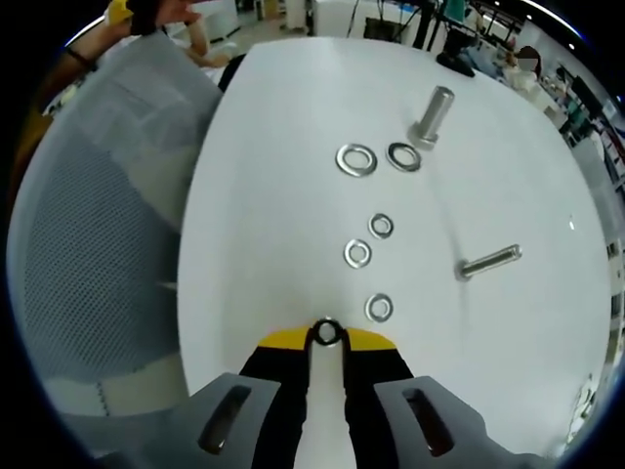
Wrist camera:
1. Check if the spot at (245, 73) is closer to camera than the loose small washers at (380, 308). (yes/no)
no
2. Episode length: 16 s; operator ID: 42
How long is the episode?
16 s
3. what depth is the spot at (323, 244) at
139 millimeters
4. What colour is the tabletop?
White
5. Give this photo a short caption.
Gripper picking up metal hardware on a table
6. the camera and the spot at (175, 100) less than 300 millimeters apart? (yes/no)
yes
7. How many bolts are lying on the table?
Two
